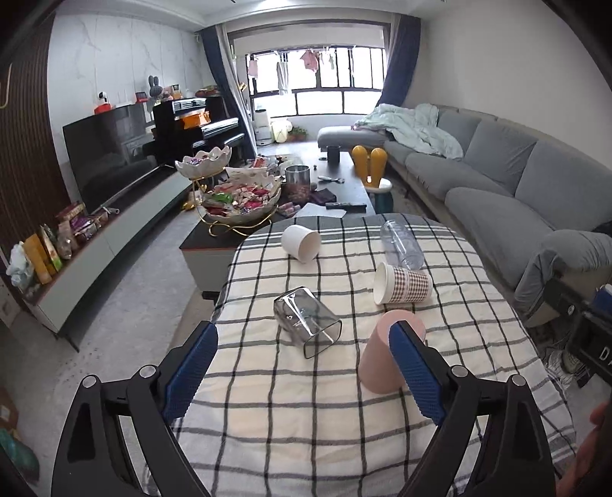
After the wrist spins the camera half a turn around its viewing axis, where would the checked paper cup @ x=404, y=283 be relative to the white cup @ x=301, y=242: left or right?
left
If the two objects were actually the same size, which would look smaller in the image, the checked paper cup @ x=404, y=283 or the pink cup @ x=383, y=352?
the checked paper cup
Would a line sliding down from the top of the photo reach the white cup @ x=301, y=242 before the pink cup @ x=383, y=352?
yes
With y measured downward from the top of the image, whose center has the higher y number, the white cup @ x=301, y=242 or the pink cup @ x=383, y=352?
the pink cup
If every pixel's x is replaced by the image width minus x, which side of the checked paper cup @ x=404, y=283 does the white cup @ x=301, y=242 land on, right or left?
right
